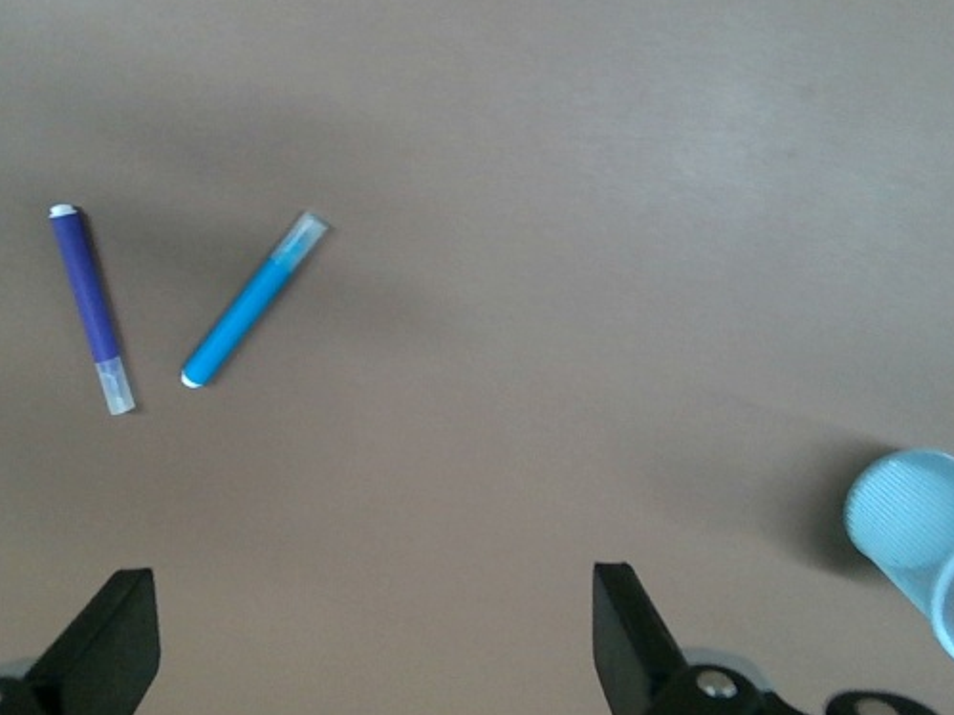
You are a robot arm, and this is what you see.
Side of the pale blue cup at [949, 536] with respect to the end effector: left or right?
right
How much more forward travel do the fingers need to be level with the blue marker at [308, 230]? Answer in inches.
11.1 inches
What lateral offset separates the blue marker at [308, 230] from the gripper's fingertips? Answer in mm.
left: 55 millimeters
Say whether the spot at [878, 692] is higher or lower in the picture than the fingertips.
lower
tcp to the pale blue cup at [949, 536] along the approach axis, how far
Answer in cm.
20.6 centimeters
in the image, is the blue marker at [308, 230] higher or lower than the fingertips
higher
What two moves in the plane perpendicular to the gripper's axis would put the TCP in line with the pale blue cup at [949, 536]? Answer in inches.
right: 11.2 inches; down: 3.3 inches
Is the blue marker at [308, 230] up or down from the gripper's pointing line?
up
